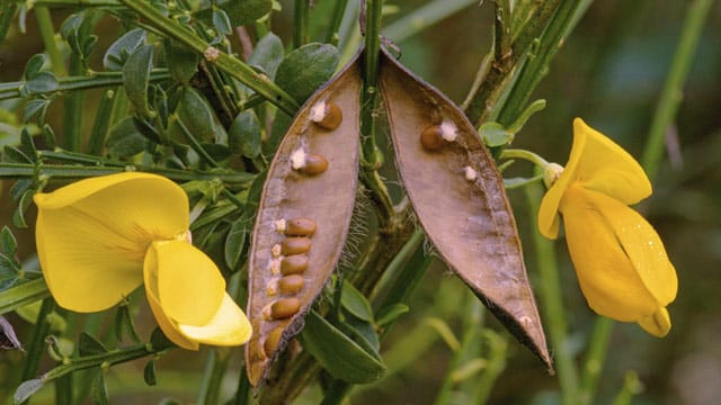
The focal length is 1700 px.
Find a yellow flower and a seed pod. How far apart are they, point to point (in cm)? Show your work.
Yellow flower: pixel (611, 233), depth ≈ 19.2 cm
Seed pod: pixel (302, 203), depth ≈ 19.0 cm
Difference in the image plane ≈ 3.5 cm
Depth difference = 19.2 - 19.0 = 0.2 cm
Distance = sqrt(difference in the image plane^2 + depth difference^2) = sqrt(3.5^2 + 0.2^2) = 3.5 cm
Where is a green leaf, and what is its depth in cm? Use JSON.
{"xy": [339, 352], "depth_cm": 20.0}
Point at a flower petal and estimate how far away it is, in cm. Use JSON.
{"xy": [104, 235], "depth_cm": 18.8}
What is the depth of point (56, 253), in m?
0.19
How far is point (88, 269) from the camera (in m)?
0.19
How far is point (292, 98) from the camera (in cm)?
19.3
